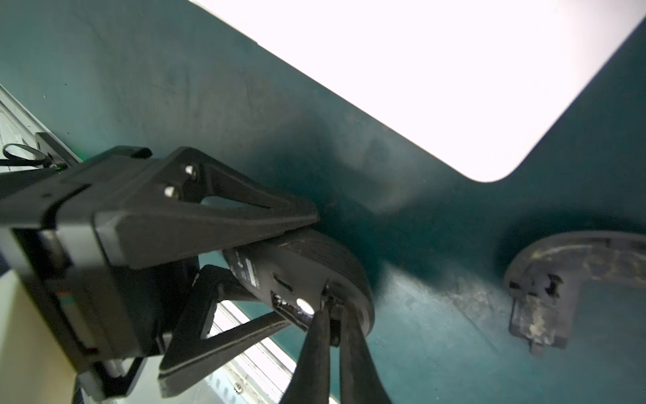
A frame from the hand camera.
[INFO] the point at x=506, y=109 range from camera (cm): 8
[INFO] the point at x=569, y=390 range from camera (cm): 10
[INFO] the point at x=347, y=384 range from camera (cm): 6
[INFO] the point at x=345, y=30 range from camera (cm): 10
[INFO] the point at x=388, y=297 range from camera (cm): 13
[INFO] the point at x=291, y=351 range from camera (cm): 17
